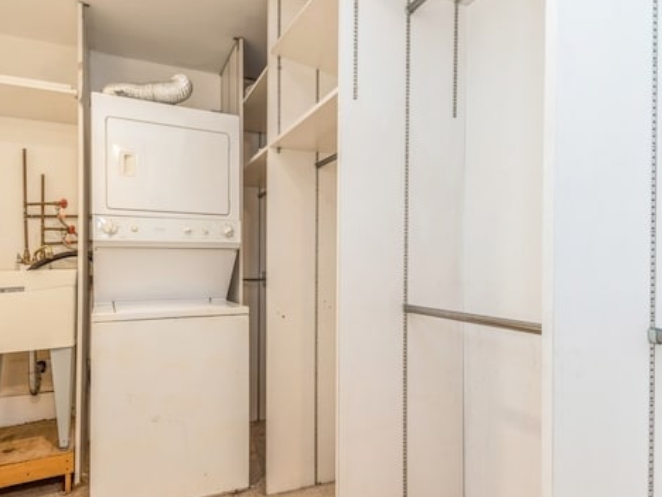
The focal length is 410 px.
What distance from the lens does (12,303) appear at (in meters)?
1.84

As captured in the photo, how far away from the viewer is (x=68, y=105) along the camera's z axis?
2.18 m

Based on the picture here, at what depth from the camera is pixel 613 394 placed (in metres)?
0.80

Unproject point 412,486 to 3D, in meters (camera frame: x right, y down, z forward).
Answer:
(0.26, 0.78, 1.39)

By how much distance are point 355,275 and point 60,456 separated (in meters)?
1.81

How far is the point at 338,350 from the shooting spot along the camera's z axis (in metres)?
1.31

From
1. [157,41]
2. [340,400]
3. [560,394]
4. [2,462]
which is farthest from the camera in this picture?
[157,41]

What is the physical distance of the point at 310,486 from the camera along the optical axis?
215 centimetres

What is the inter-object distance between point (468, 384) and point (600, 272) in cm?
80

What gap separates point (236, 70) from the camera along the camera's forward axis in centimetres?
248

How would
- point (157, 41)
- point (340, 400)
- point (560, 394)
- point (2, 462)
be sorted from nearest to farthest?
point (560, 394), point (340, 400), point (2, 462), point (157, 41)

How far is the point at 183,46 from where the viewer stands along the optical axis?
2.50 meters

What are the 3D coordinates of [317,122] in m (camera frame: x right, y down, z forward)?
(-0.06, -0.52, 1.68)

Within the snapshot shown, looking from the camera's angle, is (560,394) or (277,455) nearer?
(560,394)

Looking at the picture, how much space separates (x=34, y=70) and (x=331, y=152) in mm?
1947

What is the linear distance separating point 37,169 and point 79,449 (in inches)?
65.2

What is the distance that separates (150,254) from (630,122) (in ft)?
6.22

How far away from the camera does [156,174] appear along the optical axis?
195 centimetres

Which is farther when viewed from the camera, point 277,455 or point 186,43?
point 186,43

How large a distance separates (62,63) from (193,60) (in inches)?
31.8

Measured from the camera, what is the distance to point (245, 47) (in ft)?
8.41

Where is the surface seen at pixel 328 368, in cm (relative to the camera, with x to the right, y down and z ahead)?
(-2, 64, 223)

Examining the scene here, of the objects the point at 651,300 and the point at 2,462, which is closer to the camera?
the point at 651,300
